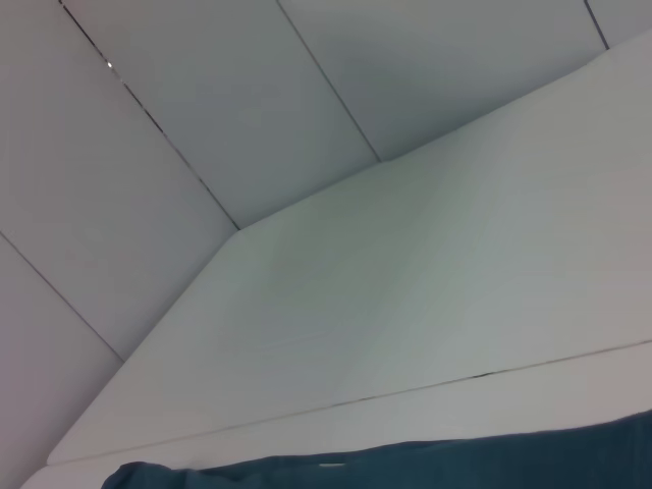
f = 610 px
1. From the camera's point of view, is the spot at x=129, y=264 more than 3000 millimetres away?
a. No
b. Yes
a
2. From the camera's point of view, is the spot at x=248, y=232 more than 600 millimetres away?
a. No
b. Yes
b
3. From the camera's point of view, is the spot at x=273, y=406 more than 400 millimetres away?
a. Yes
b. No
a
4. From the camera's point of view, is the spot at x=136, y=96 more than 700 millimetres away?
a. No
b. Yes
b
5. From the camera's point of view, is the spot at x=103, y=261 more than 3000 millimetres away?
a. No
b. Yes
a
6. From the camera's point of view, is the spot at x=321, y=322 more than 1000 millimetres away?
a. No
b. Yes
a
